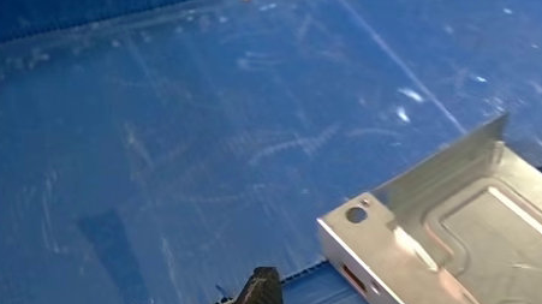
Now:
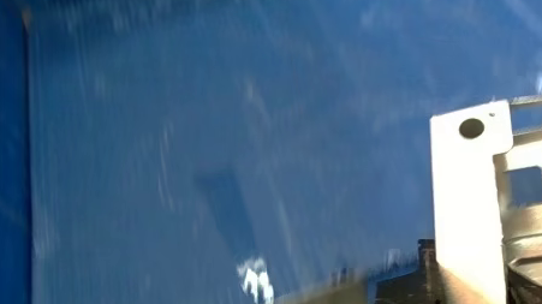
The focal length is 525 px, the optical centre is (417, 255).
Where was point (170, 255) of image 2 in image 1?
[57, 296]
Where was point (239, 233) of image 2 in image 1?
[125, 270]
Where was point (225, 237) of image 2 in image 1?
[111, 274]
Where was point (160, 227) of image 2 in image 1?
[46, 271]
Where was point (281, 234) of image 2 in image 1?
[165, 268]
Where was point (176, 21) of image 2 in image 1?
[54, 71]
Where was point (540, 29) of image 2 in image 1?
[402, 65]
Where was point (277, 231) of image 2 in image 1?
[160, 265]
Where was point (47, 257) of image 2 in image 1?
out of view
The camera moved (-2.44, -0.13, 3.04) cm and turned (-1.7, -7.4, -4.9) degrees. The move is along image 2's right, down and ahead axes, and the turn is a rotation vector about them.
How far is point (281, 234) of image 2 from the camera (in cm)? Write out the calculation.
In image 1: (165, 268)
Lens distortion: small
Without the rotation = (165, 268) rotated by (1.7, 7.4, 4.9) degrees = (244, 234)
Parallax in x = 244 - 281 = -37 px
Pixels from centre = 244 - 417 = -173 px
Depth = (focal length * move right - pixels from centre * move ahead) / parallax = (525 * (-2.44) - (-173) * 3.04) / (-37) = (-1281 - (-525.92)) / (-37) = -755.08 / (-37) = 20.4 cm
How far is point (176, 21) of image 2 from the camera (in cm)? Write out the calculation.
In image 1: (54, 71)
Lens distortion: small
Without the rotation = (54, 71) rotated by (1.7, 7.4, 4.9) degrees = (159, 42)
Parallax in y = 42 - 21 = 21 px
Pixels from centre = 42 - 255 = -213 px
Depth = (focal length * move down - pixels from centre * move ahead) / parallax = (525 * (-0.13) - (-213) * 3.04) / 21 = (-68.25 - (-647.52)) / 21 = 579.27 / 21 = 27.6 cm
